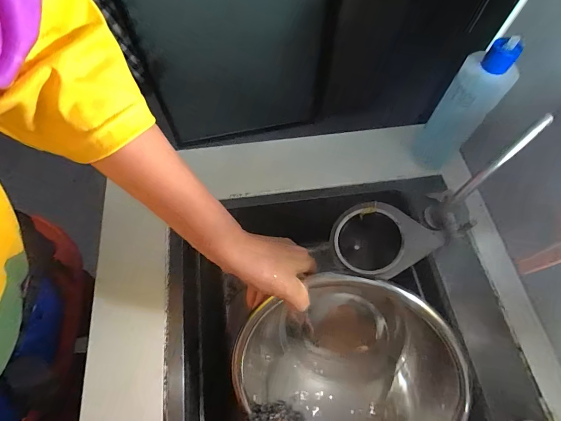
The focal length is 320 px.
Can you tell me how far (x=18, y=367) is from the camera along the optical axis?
339mm

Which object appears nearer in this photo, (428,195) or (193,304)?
(193,304)

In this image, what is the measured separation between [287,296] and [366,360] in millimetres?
232

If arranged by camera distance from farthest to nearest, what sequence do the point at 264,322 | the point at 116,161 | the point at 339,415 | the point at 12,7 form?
the point at 264,322
the point at 339,415
the point at 116,161
the point at 12,7

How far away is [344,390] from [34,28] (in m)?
0.502

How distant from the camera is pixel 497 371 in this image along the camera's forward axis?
61.5 cm

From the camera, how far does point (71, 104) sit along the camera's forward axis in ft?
0.771

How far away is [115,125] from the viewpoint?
0.247 metres

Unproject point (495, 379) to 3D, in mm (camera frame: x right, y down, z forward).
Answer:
(417, 328, 612)

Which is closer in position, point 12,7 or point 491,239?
point 12,7

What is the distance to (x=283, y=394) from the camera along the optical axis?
428 mm

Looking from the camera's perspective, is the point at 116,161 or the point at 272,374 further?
the point at 272,374

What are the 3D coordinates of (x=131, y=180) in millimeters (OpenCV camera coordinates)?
(-130, -26, 276)

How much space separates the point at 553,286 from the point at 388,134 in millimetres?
339

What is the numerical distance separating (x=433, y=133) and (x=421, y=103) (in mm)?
263

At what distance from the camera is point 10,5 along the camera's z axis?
0.196 metres

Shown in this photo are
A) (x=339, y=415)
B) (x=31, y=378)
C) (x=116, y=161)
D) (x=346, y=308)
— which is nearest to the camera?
(x=116, y=161)

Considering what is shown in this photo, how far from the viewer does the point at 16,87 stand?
0.221 metres

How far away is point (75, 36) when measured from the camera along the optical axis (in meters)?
0.235

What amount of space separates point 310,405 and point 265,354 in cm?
8.8

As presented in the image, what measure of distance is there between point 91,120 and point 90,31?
6.7cm

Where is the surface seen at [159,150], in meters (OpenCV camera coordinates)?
(-0.103, -0.052, 0.270)

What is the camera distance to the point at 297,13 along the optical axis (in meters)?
1.167
